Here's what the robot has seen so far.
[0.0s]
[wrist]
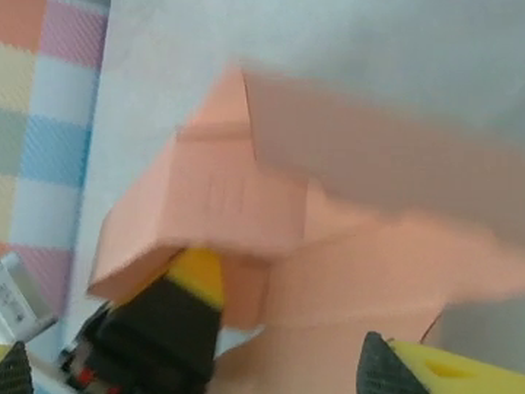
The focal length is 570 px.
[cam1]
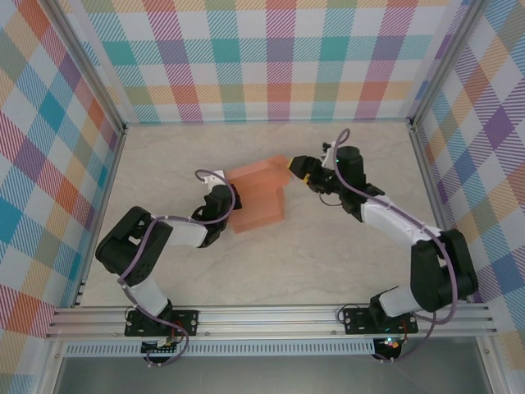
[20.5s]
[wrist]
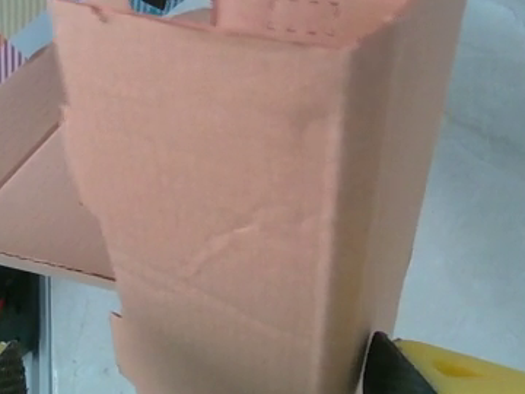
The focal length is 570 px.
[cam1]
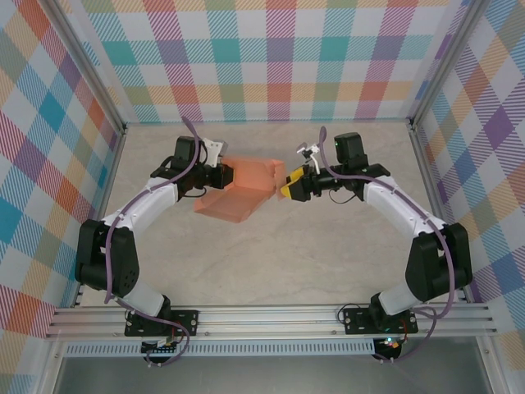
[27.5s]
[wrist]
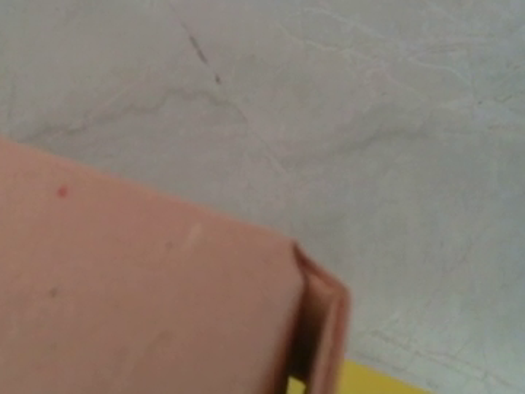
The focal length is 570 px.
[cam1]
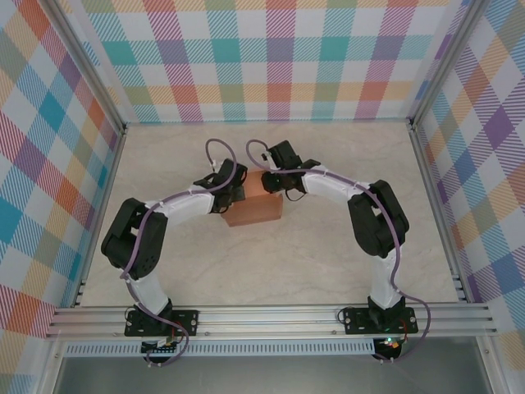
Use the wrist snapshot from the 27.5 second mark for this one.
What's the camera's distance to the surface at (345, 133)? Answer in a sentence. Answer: The surface at (345, 133) sits about 17 centimeters away.
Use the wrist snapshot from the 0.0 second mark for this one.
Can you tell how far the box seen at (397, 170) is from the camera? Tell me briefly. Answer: About 15 centimeters from the camera.
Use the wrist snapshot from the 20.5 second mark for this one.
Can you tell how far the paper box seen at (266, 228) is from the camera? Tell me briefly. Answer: About 7 centimeters.
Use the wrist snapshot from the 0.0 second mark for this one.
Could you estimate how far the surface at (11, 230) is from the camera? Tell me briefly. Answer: Somewhere near 72 centimeters.
